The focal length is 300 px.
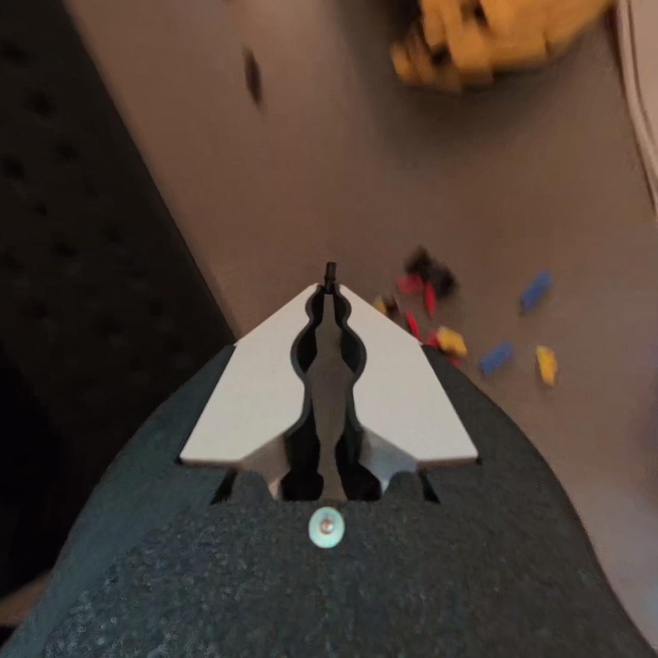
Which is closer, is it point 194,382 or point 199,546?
point 199,546

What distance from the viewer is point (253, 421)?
0.073 meters

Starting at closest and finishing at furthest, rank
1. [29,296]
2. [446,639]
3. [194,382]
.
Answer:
[446,639] < [194,382] < [29,296]

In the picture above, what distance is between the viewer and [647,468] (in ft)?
0.755

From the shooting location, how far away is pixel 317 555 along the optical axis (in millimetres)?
48

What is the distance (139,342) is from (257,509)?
14.1 centimetres

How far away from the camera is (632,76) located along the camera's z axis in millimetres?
167

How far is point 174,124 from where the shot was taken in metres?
0.158

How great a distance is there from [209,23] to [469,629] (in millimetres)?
239

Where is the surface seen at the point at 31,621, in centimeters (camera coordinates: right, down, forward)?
(-4.3, 4.2, 4.5)

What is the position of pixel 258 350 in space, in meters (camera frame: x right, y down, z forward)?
(-0.022, 0.006, 0.094)

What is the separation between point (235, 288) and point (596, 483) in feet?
0.976

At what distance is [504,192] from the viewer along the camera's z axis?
0.583 feet

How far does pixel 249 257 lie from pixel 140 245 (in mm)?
54

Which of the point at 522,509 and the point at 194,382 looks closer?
the point at 522,509

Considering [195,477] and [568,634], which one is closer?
[568,634]

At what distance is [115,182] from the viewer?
146 millimetres

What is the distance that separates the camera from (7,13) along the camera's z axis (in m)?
0.127

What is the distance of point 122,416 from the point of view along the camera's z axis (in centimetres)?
16.6

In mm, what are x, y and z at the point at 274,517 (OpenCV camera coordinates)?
(-9, 31, 52)

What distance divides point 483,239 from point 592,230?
0.231 feet

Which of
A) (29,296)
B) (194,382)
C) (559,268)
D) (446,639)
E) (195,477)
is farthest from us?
(559,268)

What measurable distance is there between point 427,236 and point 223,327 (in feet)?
0.437
